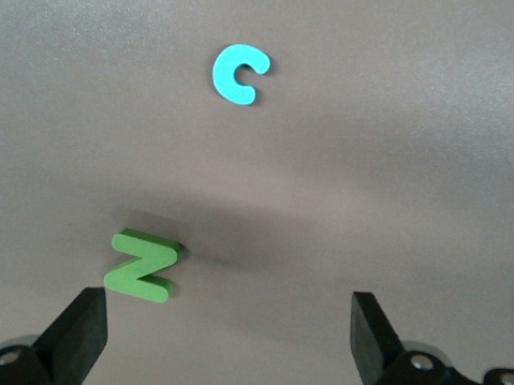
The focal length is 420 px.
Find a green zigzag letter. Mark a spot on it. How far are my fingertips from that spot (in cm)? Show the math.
Where the fingertips would meet: at (229, 310), depth ≈ 16.4 cm
Green zigzag letter: at (156, 253), depth ≈ 19.3 cm
Forward = object depth - fingertip depth = 19.3 - 16.4 = 2.9 cm
Right of the fingertips ≈ -3.6 cm
Down from the fingertips ≈ -1.6 cm
Total distance = √(forward² + right² + down²) = √(2.9² + (-3.6)² + (-1.6)²) = 4.9 cm
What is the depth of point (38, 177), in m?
0.197
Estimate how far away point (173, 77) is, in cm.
18.5
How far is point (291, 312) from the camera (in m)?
0.204
